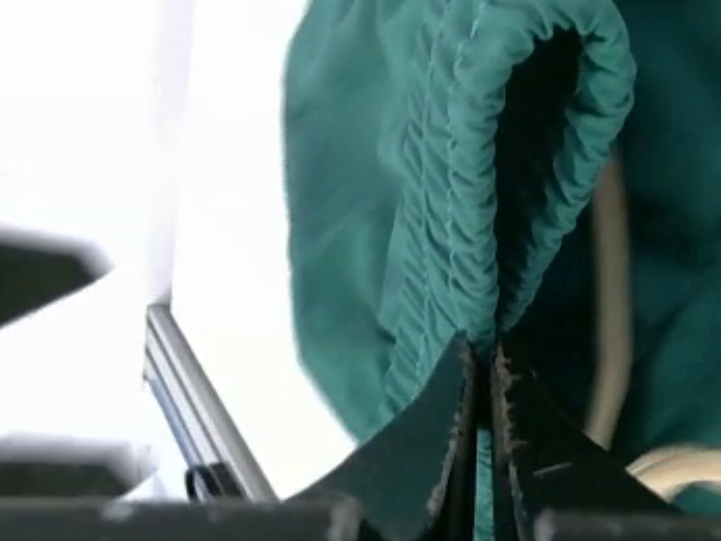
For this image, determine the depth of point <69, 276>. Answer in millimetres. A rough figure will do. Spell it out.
Two hundred seventy-six millimetres.
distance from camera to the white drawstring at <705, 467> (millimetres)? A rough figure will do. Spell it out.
One hundred seventy-six millimetres.
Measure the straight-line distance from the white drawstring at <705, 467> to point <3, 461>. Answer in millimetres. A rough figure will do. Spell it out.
One hundred sixty-five millimetres.
